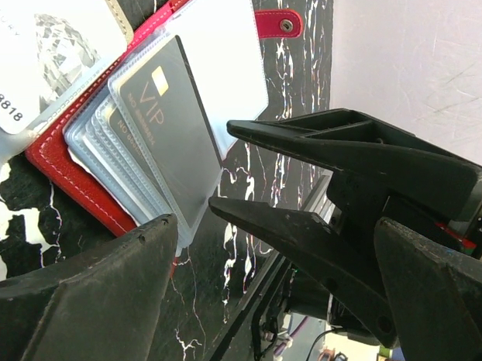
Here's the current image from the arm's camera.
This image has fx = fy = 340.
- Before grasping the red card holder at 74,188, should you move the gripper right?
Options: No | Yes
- No
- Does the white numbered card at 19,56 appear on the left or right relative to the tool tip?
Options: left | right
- left
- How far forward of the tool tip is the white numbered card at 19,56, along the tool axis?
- 0.7 cm.
